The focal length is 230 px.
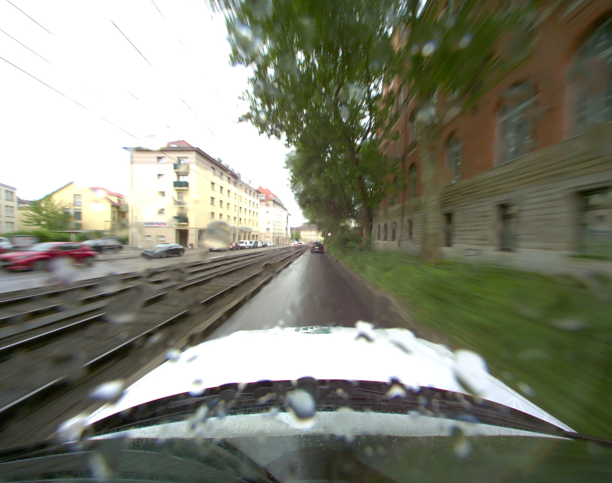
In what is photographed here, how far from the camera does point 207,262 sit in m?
15.7

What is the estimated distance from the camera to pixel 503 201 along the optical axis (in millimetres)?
8849

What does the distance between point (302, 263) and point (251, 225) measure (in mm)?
52653

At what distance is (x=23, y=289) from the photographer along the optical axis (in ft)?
24.8

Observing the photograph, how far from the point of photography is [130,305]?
5901mm

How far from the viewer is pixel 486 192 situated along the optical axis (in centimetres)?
970

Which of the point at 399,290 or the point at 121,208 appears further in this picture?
the point at 121,208

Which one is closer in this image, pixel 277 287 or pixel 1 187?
pixel 277 287

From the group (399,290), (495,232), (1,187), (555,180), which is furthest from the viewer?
(1,187)

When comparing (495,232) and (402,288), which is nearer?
(402,288)

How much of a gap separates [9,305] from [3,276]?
854 cm

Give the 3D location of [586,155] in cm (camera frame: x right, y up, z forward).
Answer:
(728, 220, 603)

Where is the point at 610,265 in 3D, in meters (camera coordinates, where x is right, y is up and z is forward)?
(1.43, -0.12, 1.09)

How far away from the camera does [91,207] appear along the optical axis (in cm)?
4507

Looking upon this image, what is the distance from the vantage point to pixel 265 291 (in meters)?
7.19

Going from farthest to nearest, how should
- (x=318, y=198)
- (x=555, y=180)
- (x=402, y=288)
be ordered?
(x=318, y=198)
(x=555, y=180)
(x=402, y=288)

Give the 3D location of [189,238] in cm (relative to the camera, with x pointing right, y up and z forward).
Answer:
(-1922, 25, 3651)

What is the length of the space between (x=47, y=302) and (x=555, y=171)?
48.9ft

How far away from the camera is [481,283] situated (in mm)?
4351

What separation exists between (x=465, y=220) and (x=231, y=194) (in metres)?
48.1

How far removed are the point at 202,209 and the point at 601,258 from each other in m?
42.8

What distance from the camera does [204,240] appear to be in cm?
4023

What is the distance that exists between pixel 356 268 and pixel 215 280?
20.5ft
